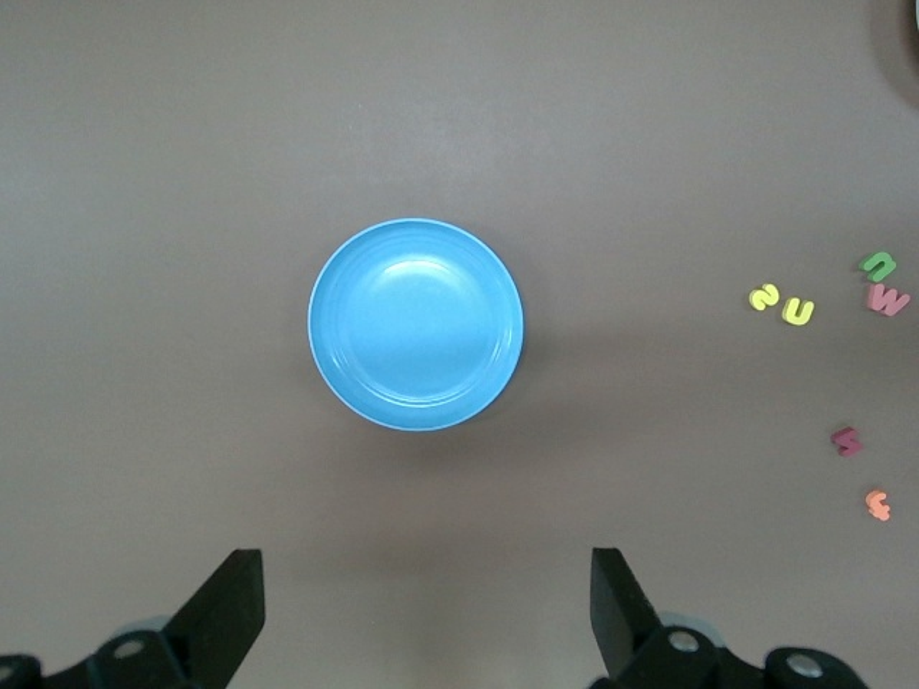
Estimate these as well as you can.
Question: Estimate the vertical offset, in the gripper's own frame, from the end-effector axis to the blue plate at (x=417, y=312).
A) up: 6.7 centimetres
B) down: 6.7 centimetres
Answer: A

Question: How far should you strafe to line up with the blue plate?
A) left: 3.4 centimetres
B) right: 3.4 centimetres
Answer: A

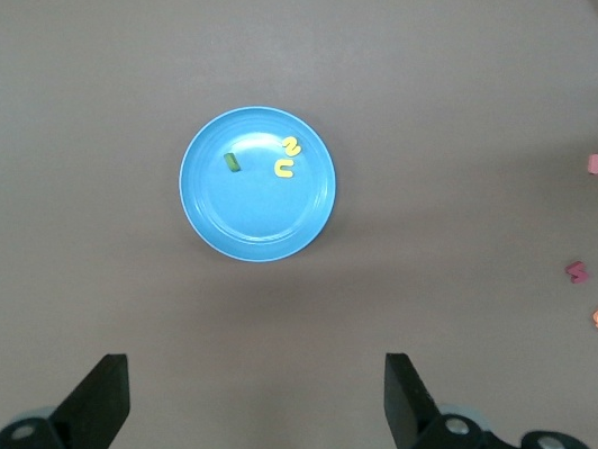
Question: Estimate the vertical offset, in the gripper's own frame, from the end-effector axis to the blue plate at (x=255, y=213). (Unit: cm)
Answer: up: 0.7 centimetres

Question: How far should you strafe to line up with the blue plate?
A) left: 2.9 centimetres
B) right: 2.9 centimetres
Answer: A

